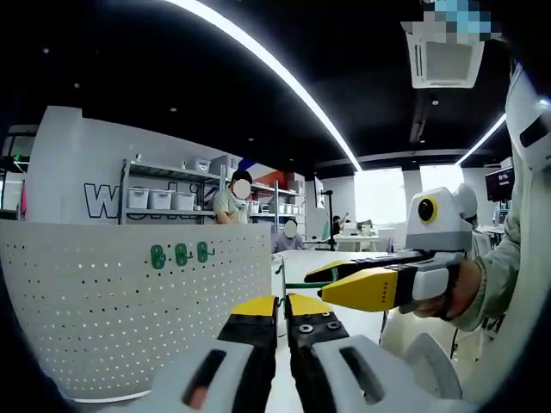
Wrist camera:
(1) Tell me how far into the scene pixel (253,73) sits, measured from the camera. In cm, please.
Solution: 179.2 centimeters
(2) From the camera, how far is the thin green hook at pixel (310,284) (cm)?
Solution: 13.8 centimeters
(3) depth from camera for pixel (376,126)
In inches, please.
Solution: 121.7 inches
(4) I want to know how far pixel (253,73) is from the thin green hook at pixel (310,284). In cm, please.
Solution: 244.4 centimeters
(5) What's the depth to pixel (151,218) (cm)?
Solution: 227.9 centimeters
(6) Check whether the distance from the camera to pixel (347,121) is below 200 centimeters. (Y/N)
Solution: N
